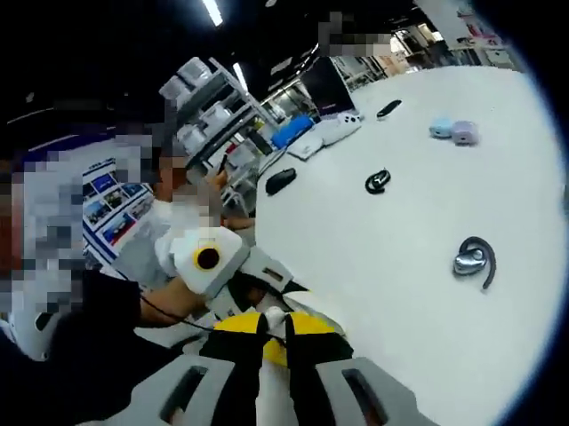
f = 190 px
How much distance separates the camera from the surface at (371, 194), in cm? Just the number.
23.5
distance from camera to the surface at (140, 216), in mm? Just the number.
1409
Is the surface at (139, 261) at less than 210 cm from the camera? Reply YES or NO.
YES.
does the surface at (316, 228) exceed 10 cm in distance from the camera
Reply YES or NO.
YES.
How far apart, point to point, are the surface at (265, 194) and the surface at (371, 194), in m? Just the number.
0.361
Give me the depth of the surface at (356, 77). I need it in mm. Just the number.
3938
